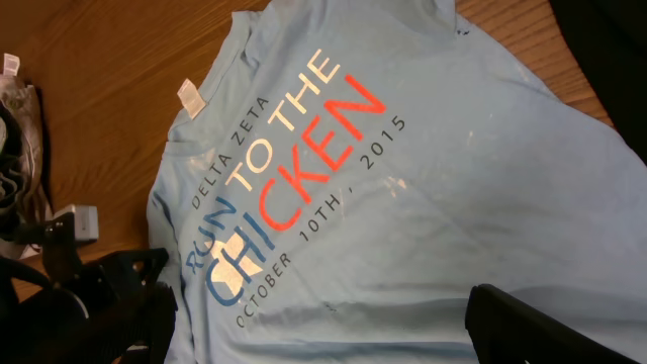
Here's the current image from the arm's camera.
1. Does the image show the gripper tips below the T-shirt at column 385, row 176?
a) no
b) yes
b
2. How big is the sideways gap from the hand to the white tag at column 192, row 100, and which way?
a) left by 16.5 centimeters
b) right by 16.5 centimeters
a
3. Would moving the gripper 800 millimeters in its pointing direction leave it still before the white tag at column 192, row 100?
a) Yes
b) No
b
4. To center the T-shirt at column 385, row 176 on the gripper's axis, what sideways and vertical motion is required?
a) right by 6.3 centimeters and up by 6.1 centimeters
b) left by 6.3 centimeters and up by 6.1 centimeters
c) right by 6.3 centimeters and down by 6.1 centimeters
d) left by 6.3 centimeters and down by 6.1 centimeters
c
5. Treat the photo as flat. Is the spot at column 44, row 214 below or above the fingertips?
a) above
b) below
a
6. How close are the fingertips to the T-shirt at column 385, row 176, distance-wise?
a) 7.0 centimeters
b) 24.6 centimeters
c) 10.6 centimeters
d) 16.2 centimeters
b
